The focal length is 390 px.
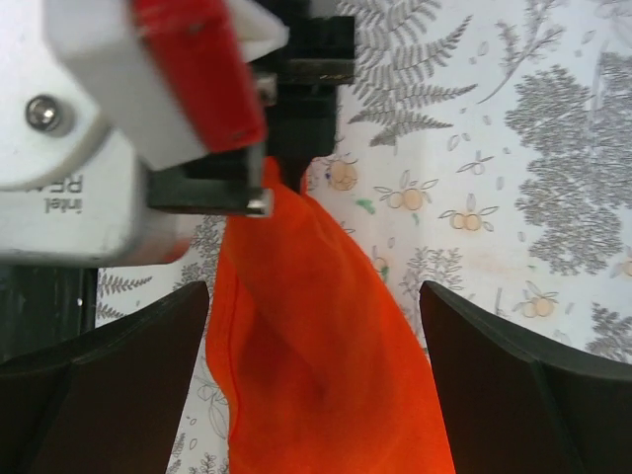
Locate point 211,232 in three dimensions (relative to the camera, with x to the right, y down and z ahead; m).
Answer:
(-0.065, -0.005, 0.240)

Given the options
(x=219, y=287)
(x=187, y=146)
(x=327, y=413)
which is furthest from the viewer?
(x=219, y=287)

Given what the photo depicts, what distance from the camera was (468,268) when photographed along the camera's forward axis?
222 millimetres

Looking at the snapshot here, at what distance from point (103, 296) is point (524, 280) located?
25.6cm

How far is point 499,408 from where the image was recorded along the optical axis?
0.09m

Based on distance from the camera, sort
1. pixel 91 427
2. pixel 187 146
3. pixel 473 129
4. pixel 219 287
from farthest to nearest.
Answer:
pixel 473 129 → pixel 219 287 → pixel 91 427 → pixel 187 146

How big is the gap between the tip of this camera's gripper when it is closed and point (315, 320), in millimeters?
19

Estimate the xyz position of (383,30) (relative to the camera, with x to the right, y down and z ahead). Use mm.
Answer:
(41, -130, 237)

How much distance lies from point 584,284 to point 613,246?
27mm

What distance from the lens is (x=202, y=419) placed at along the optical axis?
0.23 m

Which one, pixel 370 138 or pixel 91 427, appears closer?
pixel 91 427

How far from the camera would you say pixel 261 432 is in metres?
0.17

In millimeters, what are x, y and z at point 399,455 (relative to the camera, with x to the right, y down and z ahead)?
(37, 96, 173)

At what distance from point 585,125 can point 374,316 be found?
16.8 centimetres

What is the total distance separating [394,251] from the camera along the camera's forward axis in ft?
0.75

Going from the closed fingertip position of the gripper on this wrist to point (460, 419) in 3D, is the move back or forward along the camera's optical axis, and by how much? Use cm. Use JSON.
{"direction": "back", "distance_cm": 4.0}

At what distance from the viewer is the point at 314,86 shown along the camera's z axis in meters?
0.10

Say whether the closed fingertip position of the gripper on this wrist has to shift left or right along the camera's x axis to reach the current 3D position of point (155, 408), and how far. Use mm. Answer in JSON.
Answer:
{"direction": "left", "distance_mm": 42}

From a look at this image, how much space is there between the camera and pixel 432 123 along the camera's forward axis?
0.755 ft

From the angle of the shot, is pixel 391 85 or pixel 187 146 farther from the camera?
pixel 391 85

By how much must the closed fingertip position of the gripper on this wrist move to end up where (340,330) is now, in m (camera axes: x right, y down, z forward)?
(0.012, 0.019, 0.016)

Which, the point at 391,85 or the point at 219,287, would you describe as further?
the point at 391,85

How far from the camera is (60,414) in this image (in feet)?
0.22

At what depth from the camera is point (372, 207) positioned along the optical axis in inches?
9.08

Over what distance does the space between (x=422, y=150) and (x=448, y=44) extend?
0.220ft

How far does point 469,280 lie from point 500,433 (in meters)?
0.14

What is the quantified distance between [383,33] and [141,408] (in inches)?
9.32
